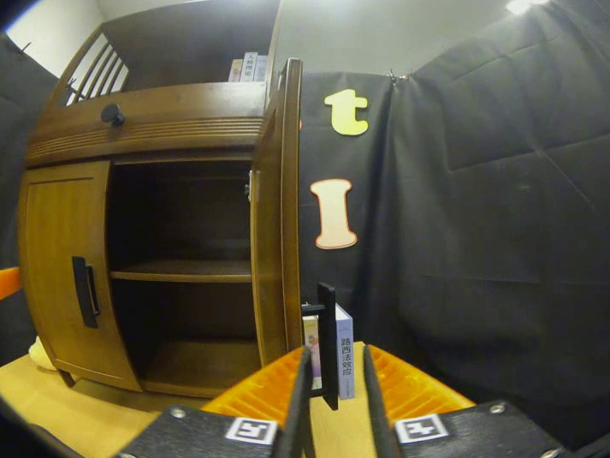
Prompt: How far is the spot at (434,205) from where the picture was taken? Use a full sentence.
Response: The distance from the camera to the spot at (434,205) is 899 mm.

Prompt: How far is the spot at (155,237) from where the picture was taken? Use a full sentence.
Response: The distance from the camera to the spot at (155,237) is 702 mm.

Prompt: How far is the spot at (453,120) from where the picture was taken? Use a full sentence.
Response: The distance from the camera to the spot at (453,120) is 834 mm.

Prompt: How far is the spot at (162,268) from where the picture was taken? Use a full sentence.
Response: The distance from the camera to the spot at (162,268) is 492 mm.

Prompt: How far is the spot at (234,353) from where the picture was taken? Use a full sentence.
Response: The distance from the camera to the spot at (234,353) is 626 mm.

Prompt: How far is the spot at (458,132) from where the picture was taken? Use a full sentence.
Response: The distance from the camera to the spot at (458,132) is 808 mm.

